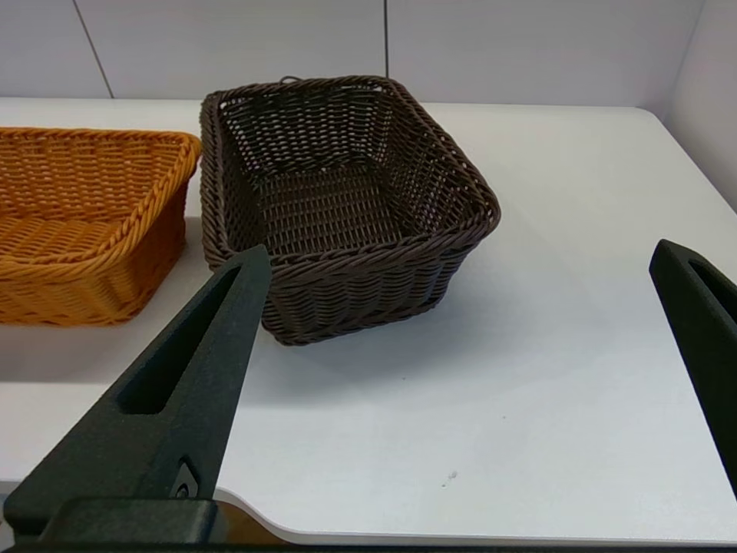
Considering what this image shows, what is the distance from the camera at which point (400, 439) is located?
11.86 inches

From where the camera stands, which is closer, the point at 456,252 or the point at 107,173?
the point at 456,252

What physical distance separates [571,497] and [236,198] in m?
0.34

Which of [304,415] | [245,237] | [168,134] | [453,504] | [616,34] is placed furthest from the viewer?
[616,34]

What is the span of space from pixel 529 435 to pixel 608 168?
388 millimetres

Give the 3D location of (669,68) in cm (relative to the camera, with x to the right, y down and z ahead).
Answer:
(41.9, -29.1, 65.4)

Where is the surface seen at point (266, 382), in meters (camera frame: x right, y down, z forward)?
(-0.069, 0.072, 0.343)

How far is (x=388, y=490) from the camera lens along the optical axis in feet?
0.91

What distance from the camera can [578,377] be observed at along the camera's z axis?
0.33 meters

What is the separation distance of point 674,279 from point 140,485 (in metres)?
0.11

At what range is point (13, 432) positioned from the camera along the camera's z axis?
12.81 inches

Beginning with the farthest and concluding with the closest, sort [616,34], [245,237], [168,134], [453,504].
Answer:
[616,34] > [168,134] > [245,237] > [453,504]

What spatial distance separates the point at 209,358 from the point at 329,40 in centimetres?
68.2

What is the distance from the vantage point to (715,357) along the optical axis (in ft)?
0.29

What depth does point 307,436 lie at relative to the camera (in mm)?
307

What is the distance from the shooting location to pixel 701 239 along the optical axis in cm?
44.4

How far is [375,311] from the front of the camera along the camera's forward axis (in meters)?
0.36

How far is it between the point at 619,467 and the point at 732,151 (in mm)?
452

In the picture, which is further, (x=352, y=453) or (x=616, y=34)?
(x=616, y=34)

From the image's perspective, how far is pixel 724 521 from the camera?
24.7 cm

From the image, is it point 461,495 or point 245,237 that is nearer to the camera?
point 461,495

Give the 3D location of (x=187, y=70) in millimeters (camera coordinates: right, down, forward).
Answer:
(-257, -295, 735)

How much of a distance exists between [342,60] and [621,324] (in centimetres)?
52.9
